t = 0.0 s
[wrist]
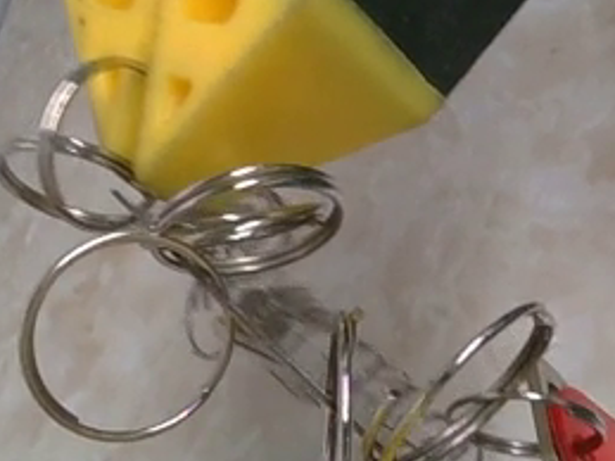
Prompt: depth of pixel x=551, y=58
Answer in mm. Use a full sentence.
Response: Along the camera's viewing axis, pixel x=551, y=58 is 453 mm out.

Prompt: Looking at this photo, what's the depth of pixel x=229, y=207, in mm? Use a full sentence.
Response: The distance from the camera to pixel x=229, y=207 is 130 mm.

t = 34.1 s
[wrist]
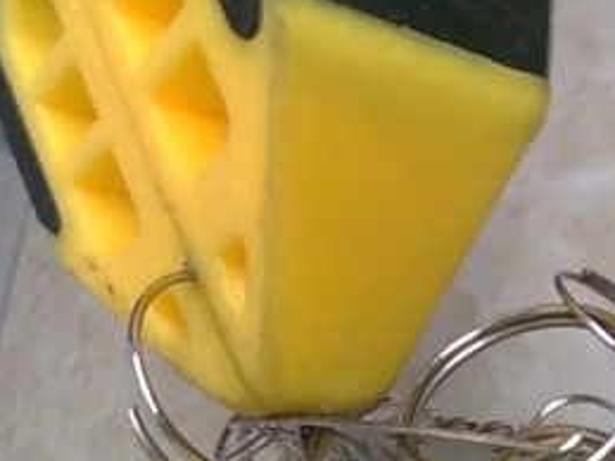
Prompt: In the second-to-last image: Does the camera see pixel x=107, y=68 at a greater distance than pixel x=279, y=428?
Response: No.

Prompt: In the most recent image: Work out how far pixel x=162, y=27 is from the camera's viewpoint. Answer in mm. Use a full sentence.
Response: Pixel x=162, y=27 appears at a camera distance of 94 mm.

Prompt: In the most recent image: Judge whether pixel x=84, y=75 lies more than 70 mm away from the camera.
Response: Yes.

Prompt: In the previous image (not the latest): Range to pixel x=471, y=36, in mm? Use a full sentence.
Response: Relative to the camera, pixel x=471, y=36 sits at a depth of 131 mm.

